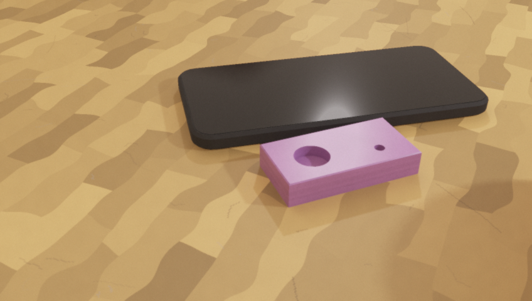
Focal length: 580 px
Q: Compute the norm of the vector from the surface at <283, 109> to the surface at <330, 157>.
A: 49 millimeters
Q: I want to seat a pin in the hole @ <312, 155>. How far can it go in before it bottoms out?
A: 5 millimeters
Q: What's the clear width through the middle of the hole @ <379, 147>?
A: 5 millimeters
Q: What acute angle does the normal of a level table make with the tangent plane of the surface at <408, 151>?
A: 88°
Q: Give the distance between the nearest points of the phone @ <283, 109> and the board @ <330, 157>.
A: 7 millimeters
